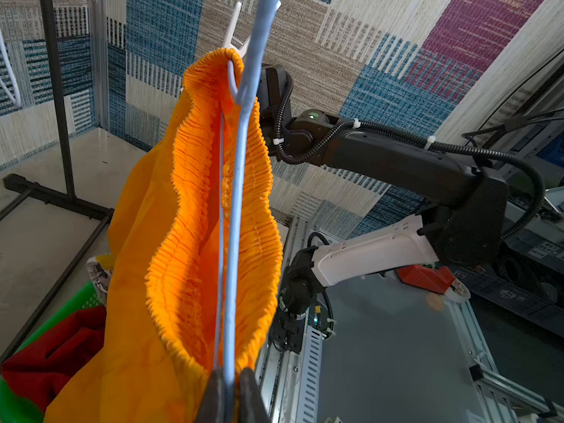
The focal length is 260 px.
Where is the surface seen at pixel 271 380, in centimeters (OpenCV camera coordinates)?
(-2.4, 28.6, 47.5)

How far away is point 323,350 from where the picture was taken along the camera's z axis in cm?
55.7

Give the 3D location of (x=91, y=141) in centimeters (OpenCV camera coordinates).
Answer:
(-53.4, -18.6, 64.5)

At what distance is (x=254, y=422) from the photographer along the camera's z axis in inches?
2.55

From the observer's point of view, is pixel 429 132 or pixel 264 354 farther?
pixel 429 132

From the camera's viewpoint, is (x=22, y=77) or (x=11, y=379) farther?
(x=22, y=77)

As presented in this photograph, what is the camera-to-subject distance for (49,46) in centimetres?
36.5

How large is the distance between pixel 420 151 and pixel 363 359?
419mm

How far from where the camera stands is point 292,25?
59.1 centimetres

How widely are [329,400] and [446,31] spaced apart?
0.691 meters

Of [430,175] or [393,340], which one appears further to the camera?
[393,340]

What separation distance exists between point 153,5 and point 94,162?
0.406m

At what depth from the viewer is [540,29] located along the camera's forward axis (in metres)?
0.559

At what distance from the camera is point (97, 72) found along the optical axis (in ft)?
2.408

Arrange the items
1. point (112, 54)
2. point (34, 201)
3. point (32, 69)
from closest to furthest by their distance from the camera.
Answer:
point (34, 201), point (32, 69), point (112, 54)

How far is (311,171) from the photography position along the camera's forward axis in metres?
0.766

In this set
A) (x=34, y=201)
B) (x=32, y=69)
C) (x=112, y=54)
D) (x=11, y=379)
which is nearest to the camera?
(x=11, y=379)

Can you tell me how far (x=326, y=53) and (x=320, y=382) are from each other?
0.642m

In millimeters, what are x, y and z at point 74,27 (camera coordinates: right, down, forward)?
(-557, -467, 610)

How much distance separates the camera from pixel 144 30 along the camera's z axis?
0.650m

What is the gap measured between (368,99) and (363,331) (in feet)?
1.639

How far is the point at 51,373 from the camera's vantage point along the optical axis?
27.3cm

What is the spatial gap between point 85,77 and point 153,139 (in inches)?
10.26
